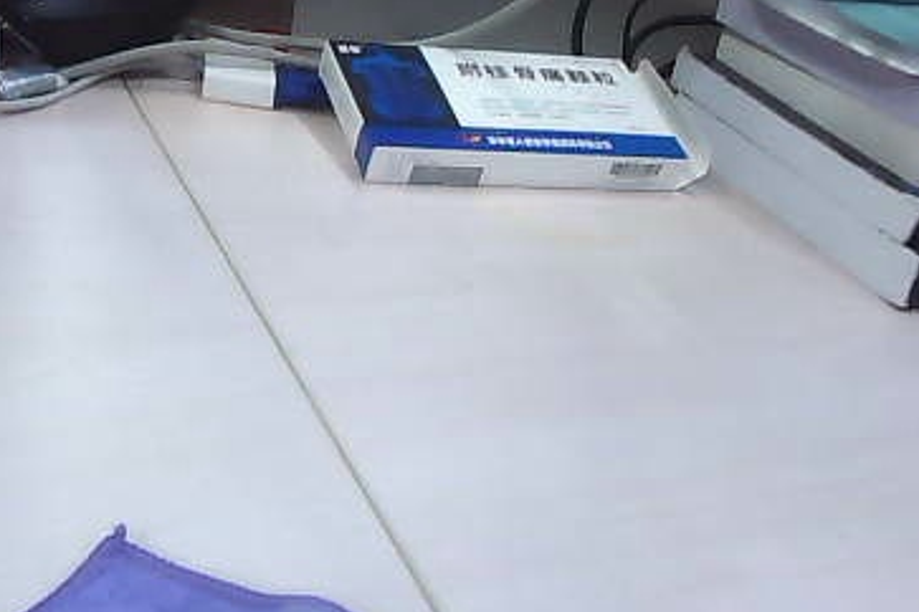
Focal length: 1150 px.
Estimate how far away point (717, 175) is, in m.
0.669
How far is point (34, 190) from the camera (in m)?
0.499
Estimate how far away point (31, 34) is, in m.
0.580
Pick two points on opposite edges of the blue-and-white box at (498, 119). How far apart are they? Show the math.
Actual size ≈ 20.0 cm
Opposite edges: (334, 110), (683, 131)
Size in pixels = √((683 − 334)² + (131 − 110)²) = 350 px
